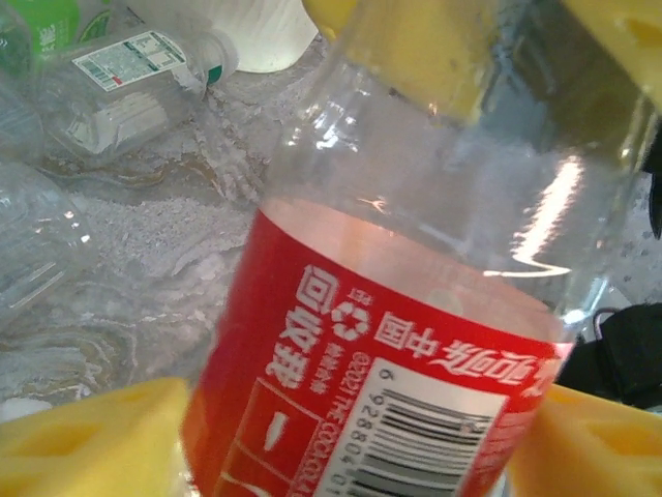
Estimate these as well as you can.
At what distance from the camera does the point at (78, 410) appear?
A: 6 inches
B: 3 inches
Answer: B
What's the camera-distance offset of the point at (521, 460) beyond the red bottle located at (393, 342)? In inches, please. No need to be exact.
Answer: 1 inch
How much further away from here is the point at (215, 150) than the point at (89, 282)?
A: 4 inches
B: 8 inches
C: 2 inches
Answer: A
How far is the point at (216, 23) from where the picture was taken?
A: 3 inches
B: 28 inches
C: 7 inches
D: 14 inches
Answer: D
